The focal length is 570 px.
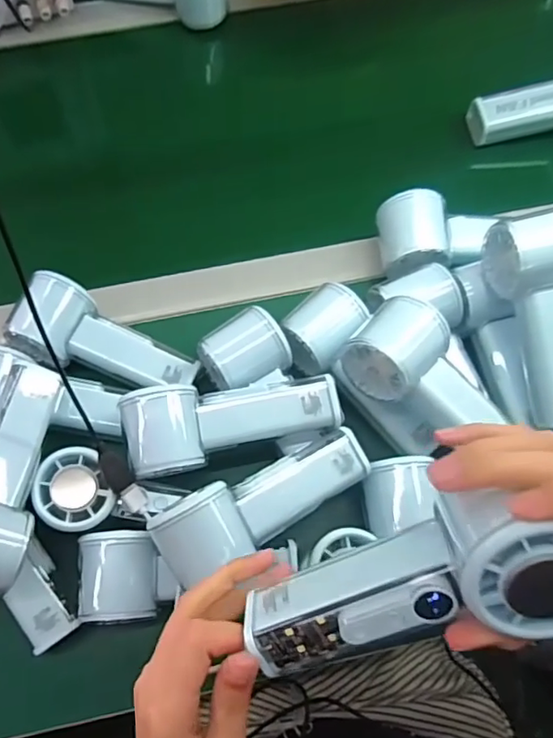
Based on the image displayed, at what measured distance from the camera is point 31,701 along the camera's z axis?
39.5cm

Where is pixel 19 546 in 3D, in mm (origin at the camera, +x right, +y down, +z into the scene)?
(-159, 109, 329)

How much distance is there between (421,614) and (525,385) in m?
0.26

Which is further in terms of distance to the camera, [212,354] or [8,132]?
[8,132]

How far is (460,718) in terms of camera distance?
530 millimetres

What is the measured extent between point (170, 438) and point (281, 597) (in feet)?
0.53

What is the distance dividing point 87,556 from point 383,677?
31.8 centimetres

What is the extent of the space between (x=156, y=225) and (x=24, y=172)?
0.20 m

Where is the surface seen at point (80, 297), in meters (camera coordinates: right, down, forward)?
(-0.156, -0.055, 0.443)

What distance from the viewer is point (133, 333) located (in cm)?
45.2

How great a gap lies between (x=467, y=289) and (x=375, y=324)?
101mm

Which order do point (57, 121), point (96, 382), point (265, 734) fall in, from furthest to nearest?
point (57, 121) → point (265, 734) → point (96, 382)

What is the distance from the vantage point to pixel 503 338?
1.519ft

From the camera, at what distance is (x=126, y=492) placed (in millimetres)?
374

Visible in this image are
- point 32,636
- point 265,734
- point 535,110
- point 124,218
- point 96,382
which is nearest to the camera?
point 32,636

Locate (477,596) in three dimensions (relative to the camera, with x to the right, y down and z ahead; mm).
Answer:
(77, 89, 222)

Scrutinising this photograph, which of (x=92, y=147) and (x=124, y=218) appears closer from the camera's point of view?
(x=92, y=147)

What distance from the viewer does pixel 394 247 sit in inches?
19.69

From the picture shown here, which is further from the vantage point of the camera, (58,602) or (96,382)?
(96,382)

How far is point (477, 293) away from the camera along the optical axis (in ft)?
1.53

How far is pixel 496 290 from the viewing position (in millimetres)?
457

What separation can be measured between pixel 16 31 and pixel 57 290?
35.9cm

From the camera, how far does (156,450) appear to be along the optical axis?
0.39m
